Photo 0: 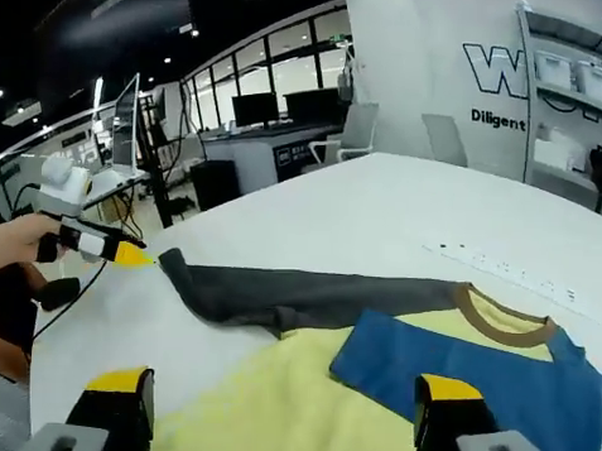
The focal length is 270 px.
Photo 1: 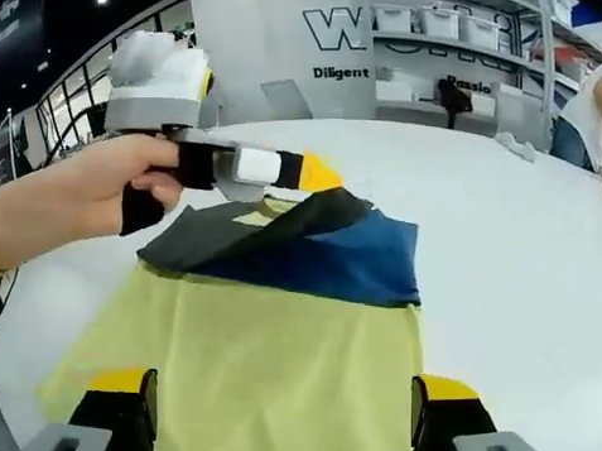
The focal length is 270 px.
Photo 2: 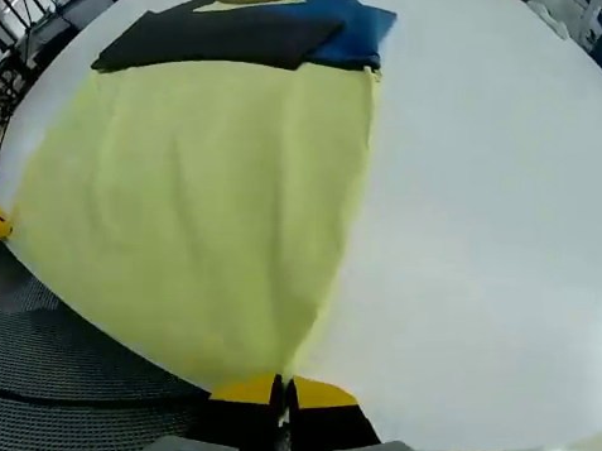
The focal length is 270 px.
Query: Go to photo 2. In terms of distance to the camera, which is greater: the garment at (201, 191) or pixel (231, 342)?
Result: Looks like the garment at (201, 191).
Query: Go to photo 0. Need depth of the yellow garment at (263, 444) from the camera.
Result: That's 0.5 feet.
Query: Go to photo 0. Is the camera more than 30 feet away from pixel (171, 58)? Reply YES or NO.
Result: NO.
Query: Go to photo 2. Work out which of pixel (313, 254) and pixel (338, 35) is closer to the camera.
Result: It's pixel (313, 254).
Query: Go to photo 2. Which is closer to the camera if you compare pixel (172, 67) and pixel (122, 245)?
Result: Pixel (122, 245) is closer to the camera.
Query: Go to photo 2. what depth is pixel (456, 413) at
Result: Its depth is about 0.3 feet.
